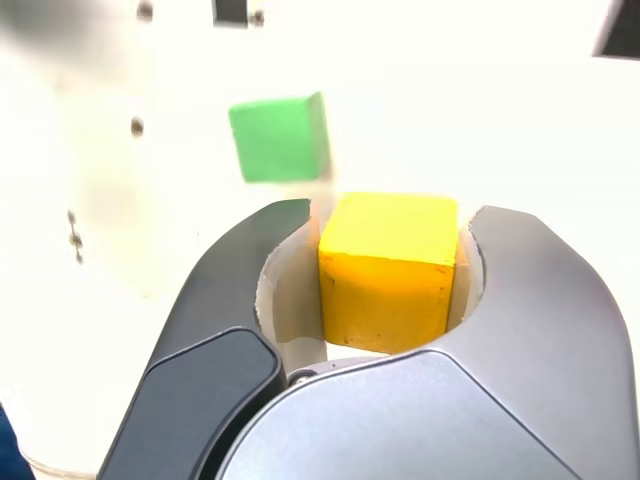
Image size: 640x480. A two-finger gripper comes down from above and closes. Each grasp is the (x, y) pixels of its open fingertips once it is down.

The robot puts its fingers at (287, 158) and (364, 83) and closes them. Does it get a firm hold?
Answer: No

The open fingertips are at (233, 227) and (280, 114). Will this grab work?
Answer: No

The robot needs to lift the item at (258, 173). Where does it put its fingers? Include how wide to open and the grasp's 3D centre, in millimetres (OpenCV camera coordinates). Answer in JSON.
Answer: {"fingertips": [[263, 189], [322, 60]], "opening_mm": 81, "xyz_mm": [-15, -61, 218]}

